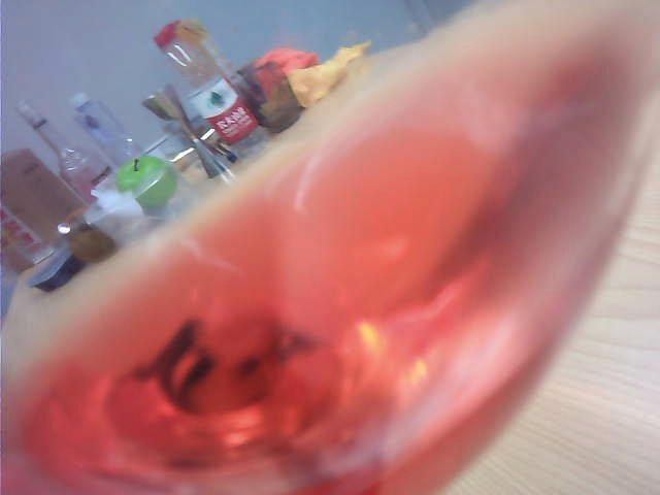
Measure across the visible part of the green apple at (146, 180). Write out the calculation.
Physical span ≈ 6.7 cm
Edges: (135, 197), (162, 159)
Span in the image = √((162 − 135)² + (197 − 159)²) = 47 px
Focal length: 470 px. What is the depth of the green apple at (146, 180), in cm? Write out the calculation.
Distance = focal length × physical span ÷ span in the image = 470 × 6.7 ÷ 47 = 67.0 cm
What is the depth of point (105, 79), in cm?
84.8
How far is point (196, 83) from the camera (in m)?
0.722
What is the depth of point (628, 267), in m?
0.229
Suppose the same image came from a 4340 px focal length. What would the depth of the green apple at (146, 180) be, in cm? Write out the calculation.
Distance = focal length × physical span ÷ span in the image = 4340 × 6.7 ÷ 47 = 618.7 cm
